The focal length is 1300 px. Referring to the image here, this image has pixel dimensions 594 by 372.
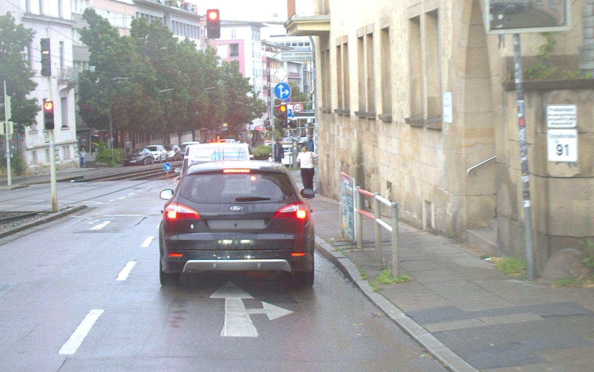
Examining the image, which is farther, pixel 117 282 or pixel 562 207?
pixel 117 282

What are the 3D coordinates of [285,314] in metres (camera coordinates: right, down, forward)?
(-0.13, 1.36, 13.90)

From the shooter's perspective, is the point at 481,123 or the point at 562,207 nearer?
the point at 562,207

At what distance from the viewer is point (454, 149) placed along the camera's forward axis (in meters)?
20.0

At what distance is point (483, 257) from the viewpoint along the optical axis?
1740cm

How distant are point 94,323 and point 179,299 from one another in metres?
1.82

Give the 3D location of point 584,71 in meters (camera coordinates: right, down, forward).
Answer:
(3.47, -1.36, 15.63)

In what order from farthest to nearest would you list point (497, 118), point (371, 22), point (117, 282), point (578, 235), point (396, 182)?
1. point (371, 22)
2. point (396, 182)
3. point (497, 118)
4. point (117, 282)
5. point (578, 235)

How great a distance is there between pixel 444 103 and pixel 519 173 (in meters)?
5.92

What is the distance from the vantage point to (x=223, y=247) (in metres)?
14.1

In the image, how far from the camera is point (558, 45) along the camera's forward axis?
51.1 ft

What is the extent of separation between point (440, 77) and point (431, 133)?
1253 mm

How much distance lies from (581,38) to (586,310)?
3.24 metres

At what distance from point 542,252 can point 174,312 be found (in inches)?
160

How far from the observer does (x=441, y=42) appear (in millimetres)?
21342

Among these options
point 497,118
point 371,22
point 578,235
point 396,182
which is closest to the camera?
point 578,235

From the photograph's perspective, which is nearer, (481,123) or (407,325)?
(407,325)

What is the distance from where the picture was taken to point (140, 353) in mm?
10441

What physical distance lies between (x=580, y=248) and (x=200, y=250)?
4.07 meters

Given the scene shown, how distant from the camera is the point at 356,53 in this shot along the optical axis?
34.6 meters

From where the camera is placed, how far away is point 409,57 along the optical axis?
2443 cm

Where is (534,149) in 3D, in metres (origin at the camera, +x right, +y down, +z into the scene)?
(2.56, -0.39, 13.98)

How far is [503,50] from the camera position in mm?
16263
